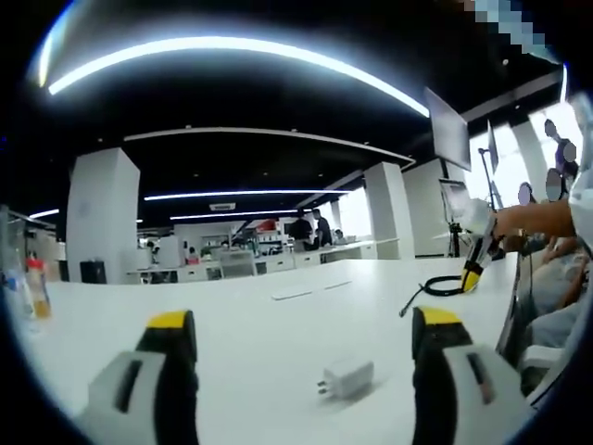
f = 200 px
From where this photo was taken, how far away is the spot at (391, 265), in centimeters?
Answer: 86.1 centimeters
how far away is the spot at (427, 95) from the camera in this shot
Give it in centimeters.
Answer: 62.7 centimeters
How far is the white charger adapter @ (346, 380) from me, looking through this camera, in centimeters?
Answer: 14.2 centimeters
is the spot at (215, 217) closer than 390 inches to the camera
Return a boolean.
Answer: true
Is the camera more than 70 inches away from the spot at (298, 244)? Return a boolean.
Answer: true
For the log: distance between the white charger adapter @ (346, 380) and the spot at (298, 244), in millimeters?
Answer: 3861 millimeters
